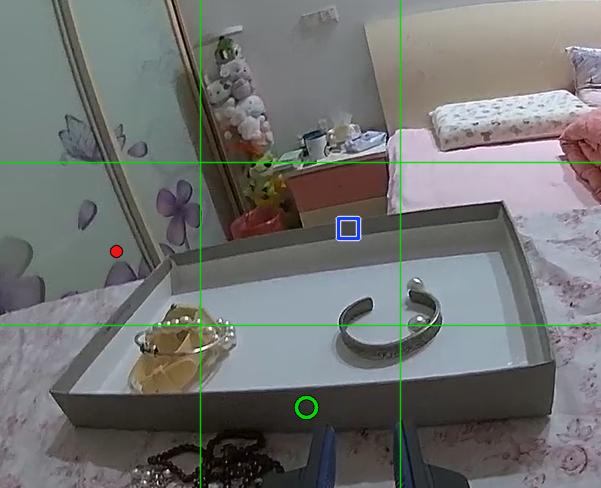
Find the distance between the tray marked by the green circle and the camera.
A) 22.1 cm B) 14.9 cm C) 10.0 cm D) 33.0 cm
A)
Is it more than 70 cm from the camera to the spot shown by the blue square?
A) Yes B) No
B)
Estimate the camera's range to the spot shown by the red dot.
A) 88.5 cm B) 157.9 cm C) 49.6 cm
B)
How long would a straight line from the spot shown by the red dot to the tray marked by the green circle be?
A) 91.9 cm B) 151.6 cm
B)
